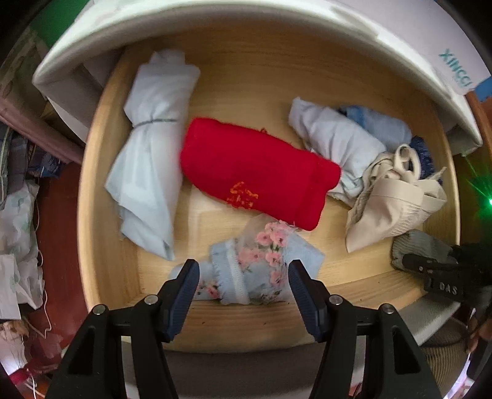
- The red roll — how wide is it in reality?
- 6.0 cm
